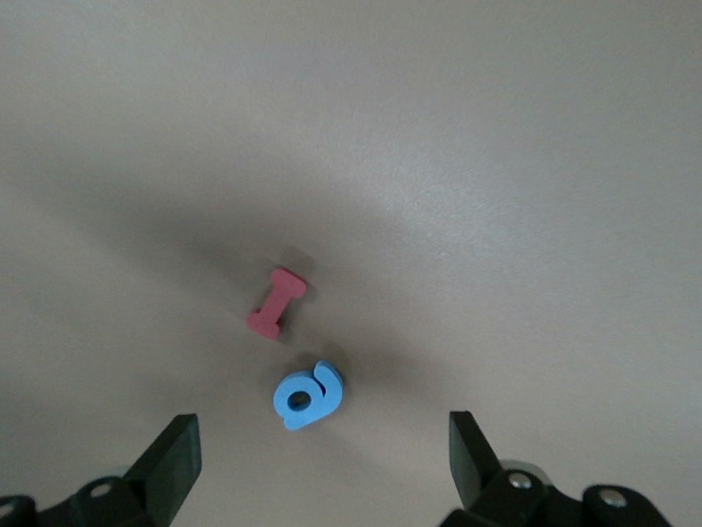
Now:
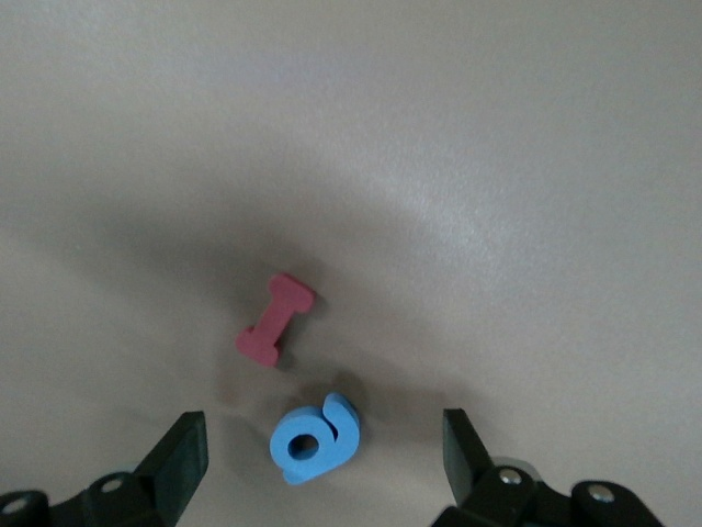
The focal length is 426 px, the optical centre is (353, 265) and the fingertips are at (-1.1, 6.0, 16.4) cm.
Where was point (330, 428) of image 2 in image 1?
[320, 387]
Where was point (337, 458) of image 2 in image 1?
[325, 409]
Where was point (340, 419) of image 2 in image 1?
[327, 380]
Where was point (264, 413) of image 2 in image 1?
[268, 374]
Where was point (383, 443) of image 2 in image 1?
[361, 397]
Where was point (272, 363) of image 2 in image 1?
[274, 337]
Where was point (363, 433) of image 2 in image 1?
[346, 390]
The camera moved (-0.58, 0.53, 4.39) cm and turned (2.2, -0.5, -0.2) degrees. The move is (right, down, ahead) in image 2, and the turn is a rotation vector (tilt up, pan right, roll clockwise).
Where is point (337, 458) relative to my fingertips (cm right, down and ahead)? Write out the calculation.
Match in image 1: (325, 409)
Lens distortion: small
Without the rotation = (325, 409) rotated by (-2.2, 0.5, 0.2) degrees = (328, 427)
Parallax in y = 427 - 458 = -31 px
Pixels from centre = 427 - 265 = 162 px
Depth = (focal length * move down - pixels from centre * move ahead) / parallax = (426 * 0.53 - 162 * 4.39) / (-31) = (225.78 - 711.18) / (-31) = -485.4 / (-31) = 15.7 cm
Right of the camera = (x - centre x) * depth / focal length = (337 - 353) * 15.7 / 426 = -0.6 cm
Down from the camera = (y - centre y) * depth / focal length = (458 - 265) * 15.7 / 426 = 7.1 cm
Offset = (right, down, depth) - fingertips = (-0.6, 7.1, 15.7) - (-1.1, 6.0, 16.4) = (0.5, 1.1, -0.7) cm
Would the fingertips close on that exact spot? maybe
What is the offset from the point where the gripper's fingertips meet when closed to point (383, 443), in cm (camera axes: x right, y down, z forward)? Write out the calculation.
Match in image 1: (361, 397)
Lens distortion: small
Without the rotation = (361, 397) rotated by (-2.2, 0.5, 0.2) degrees = (364, 415)
Parallax in y = 415 - 443 = -28 px
Pixels from centre = 415 - 265 = 150 px
Depth = (focal length * move down - pixels from centre * move ahead) / parallax = (426 * 0.53 - 150 * 4.39) / (-28) = (225.78 - 658.5) / (-28) = -432.72 / (-28) = 15.5 cm
Right of the camera = (x - centre x) * depth / focal length = (383 - 353) * 15.5 / 426 = 1.1 cm
Down from the camera = (y - centre y) * depth / focal length = (443 - 265) * 15.5 / 426 = 6.5 cm
Offset = (right, down, depth) - fingertips = (1.1, 6.5, 15.5) - (-1.1, 6.0, 16.4) = (2.2, 0.5, -0.9) cm
Would the fingertips close on that exact spot? maybe
